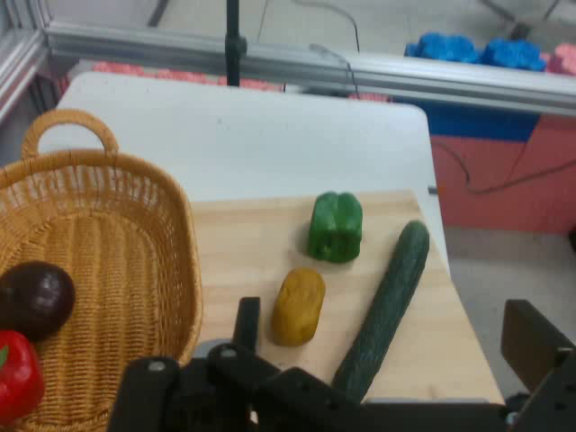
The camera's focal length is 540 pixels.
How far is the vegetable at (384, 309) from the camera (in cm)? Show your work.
Actual span ≈ 3.3 cm
Edges: (372, 304), (400, 317)
Apparent span = √((400 - 372)² + (317 - 304)²) = 31 px
Distance from the camera = focal length × actual span / apparent span = 540 × 3.3 / 31 = 57.5 cm
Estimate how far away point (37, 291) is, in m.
0.536
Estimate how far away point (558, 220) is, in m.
1.585
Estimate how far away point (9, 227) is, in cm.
63.8
